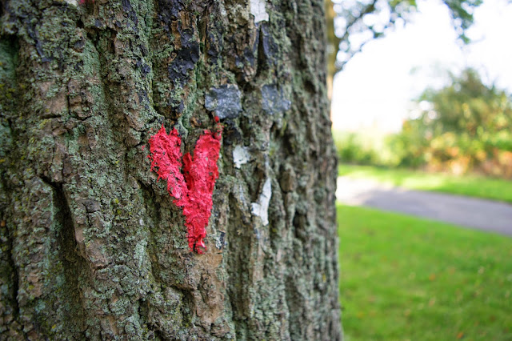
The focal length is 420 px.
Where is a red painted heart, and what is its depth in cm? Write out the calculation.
Position in the image: (190, 180)
Opposite edges: (174, 129), (203, 250)
Size in pixels = √((203 - 174)² + (250 - 129)²) = 124 px
Real size ≈ 11.0 cm
Depth = focal length · real size / size in pixels = 420 · 11.0 / 124 = 37.3 cm
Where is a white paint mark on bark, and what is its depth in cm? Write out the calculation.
Position in the image: (263, 202)
Opposite edges: (263, 225), (268, 178)
Size in pixels = √((268 - 263)² + (225 - 178)²) = 47 px
Real size ≈ 4.6 cm
Depth = focal length · real size / size in pixels = 420 · 4.6 / 47 = 41.1 cm
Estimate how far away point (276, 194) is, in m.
0.422
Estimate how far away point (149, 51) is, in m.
0.357
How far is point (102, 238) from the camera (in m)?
0.344
